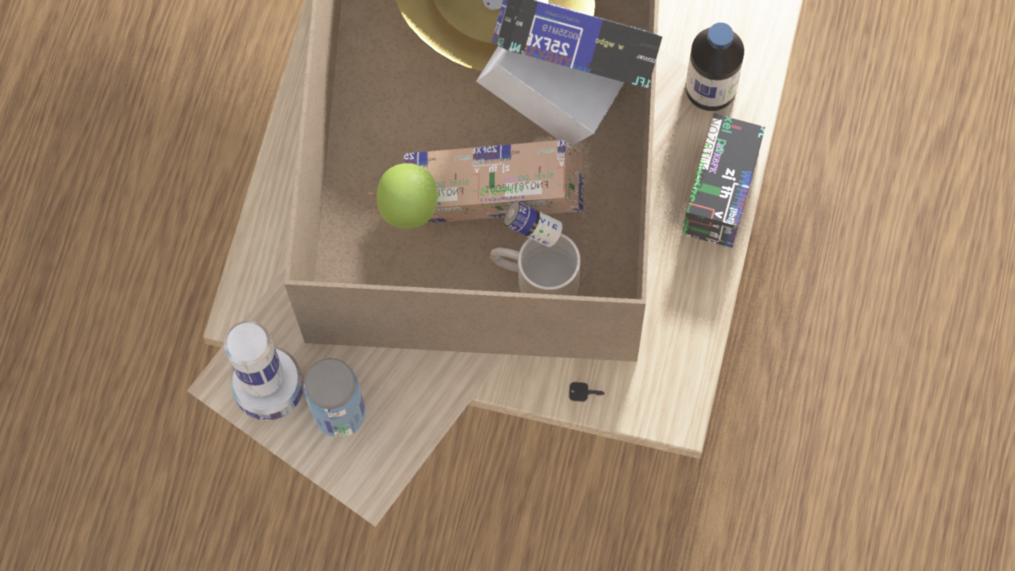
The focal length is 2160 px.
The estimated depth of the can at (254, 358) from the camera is 8 feet.
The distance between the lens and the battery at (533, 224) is 8 feet.
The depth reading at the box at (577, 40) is 8 feet.
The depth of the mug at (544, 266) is 9 feet.
